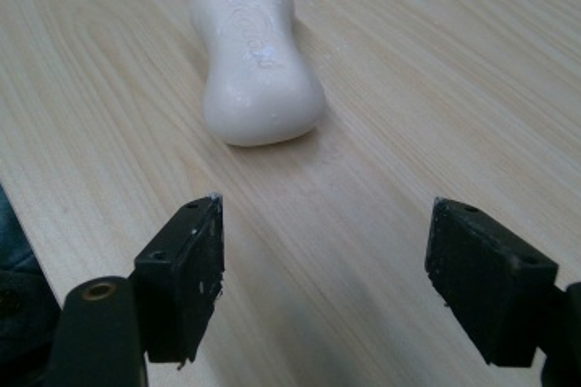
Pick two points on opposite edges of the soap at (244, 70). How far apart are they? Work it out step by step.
Physical span: about 4.1 cm
Edge pixels: (208, 75), (305, 62)
Span in the image = sqrt((305 - 208)^2 + (75 - 62)^2) = 98 px
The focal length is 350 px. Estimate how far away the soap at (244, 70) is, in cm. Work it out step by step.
Distance from the camera = focal length * physical span / span in the image = 350 * 4.1 / 98 = 14.6 cm
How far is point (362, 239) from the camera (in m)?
0.142
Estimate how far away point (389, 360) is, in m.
0.123
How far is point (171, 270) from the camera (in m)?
0.065
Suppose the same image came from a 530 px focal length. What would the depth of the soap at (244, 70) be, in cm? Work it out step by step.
Distance from the camera = focal length * physical span / span in the image = 530 * 4.1 / 98 = 22.2 cm
